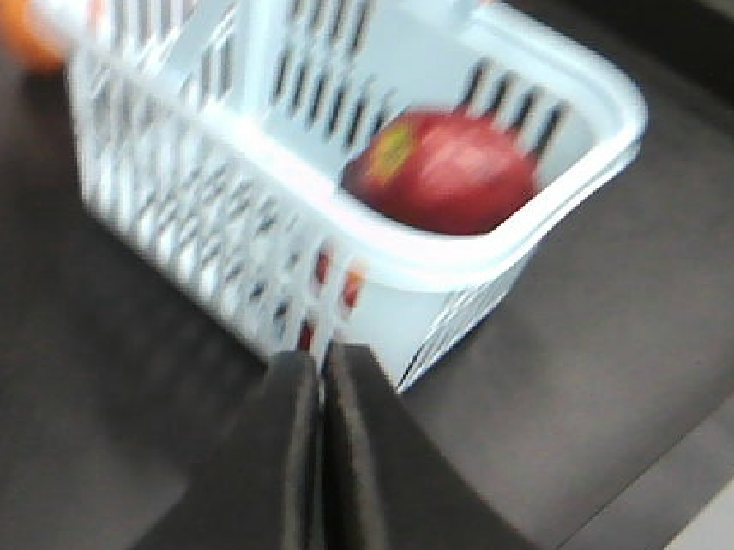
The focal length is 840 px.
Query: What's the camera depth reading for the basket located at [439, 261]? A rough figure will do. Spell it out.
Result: thirty-two centimetres
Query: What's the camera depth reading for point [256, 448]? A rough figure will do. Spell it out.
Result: nine centimetres
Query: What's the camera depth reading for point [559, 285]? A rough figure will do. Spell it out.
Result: fifty-four centimetres
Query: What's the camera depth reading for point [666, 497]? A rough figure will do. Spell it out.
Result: thirty-six centimetres
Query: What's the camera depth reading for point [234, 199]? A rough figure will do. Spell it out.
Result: thirty-eight centimetres
